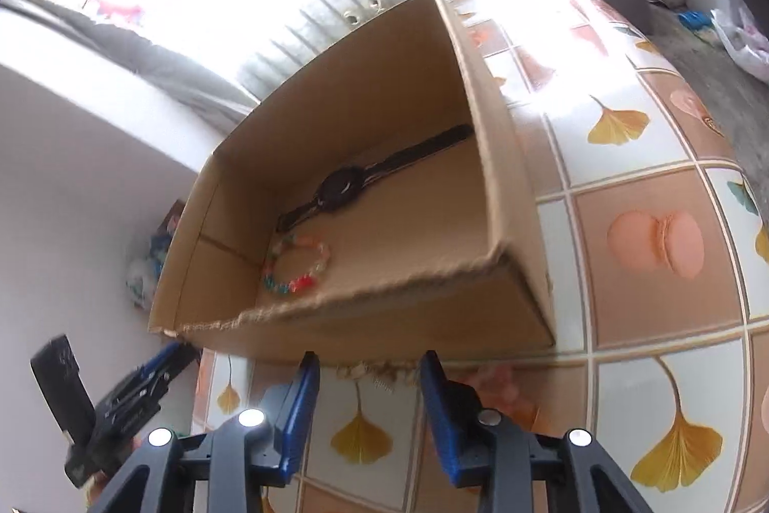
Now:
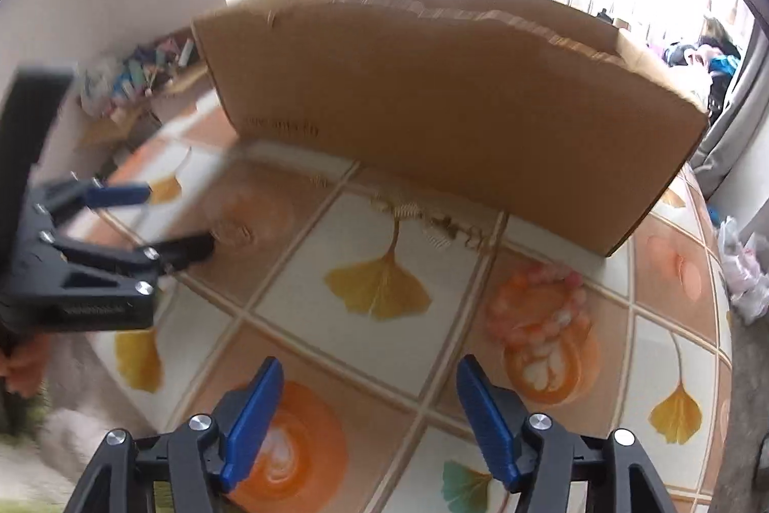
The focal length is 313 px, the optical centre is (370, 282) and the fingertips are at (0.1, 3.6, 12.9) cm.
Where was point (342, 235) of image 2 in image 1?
[330, 407]
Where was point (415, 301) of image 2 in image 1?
[383, 444]
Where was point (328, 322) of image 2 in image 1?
[342, 473]
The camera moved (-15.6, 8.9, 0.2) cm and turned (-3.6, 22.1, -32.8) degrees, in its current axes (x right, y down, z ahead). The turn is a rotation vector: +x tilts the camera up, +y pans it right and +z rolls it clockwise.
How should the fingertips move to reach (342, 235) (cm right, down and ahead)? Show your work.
Match in image 1: (330, 407)
Lens distortion: too large to triangulate
Depth by eye ≈ 16.8 cm
Right of the camera = (x − centre x) × depth / focal length = (342 − 370) × 16.8 / 313 = -1.5 cm
Down from the camera = (y − centre y) × depth / focal length = (235 − 282) × 16.8 / 313 = -2.5 cm
Offset = (right, down, depth) − fingertips = (-1.5, -2.5, 16.8) − (0.1, 3.6, 12.9) = (-1.6, -6.1, 3.9) cm
Is that point where the fingertips would close? no
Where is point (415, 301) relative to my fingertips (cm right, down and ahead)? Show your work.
Match in image 1: (383, 444)
Lens distortion: too large to triangulate
Depth by eye ≈ 14.8 cm
Right of the camera = (x − centre x) × depth / focal length = (415 − 370) × 14.8 / 313 = 2.1 cm
Down from the camera = (y − centre y) × depth / focal length = (301 − 282) × 14.8 / 313 = 0.9 cm
Offset = (right, down, depth) − fingertips = (2.1, 0.9, 14.8) − (0.1, 3.6, 12.9) = (2.0, -2.7, 1.9) cm
Is that point where the fingertips would close? no
